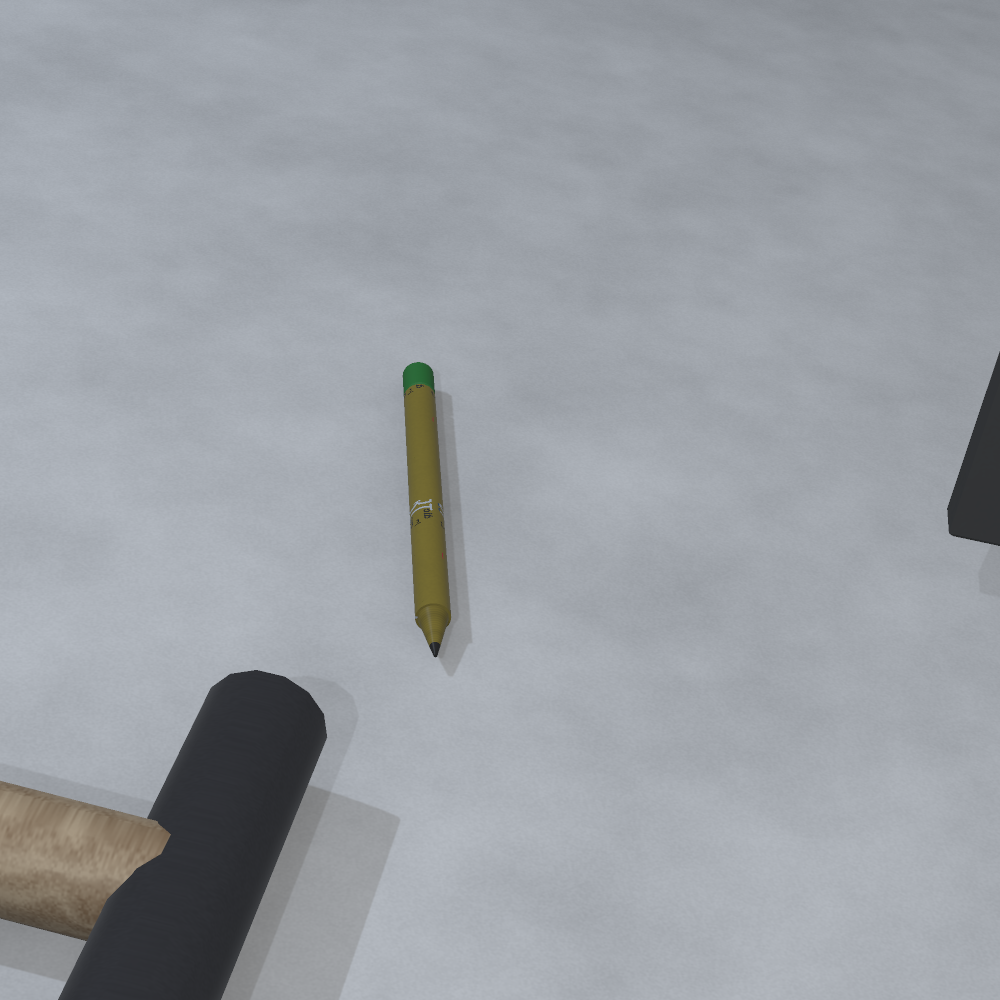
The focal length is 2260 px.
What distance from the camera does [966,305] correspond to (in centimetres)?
72.0

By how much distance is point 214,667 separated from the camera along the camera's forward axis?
50.7cm

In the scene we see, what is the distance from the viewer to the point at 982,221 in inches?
30.53

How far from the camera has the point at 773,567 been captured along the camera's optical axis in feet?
1.895

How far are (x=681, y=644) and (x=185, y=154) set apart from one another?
266 mm

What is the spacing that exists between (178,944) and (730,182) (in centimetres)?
43.3

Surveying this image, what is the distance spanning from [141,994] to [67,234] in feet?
1.061

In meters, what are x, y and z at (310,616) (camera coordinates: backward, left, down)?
(-0.528, 0.044, 0.027)

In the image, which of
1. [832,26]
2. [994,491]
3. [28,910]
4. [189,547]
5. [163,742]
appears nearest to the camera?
[994,491]

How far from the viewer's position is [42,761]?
47.2 centimetres

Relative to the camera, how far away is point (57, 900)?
41.7cm

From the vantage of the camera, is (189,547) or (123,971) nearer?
(123,971)

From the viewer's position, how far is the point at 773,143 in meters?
0.801

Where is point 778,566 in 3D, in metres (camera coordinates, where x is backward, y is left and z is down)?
(-0.578, -0.071, 0.017)

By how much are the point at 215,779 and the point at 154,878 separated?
3.0 cm

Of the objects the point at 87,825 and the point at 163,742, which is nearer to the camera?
the point at 87,825

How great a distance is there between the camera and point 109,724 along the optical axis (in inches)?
19.09

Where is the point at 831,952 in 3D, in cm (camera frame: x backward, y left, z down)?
(-46.4, -6.8, 9.3)

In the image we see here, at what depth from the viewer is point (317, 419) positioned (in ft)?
1.967

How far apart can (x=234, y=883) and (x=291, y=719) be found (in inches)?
1.88

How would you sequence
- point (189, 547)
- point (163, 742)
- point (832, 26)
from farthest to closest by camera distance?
point (832, 26)
point (189, 547)
point (163, 742)
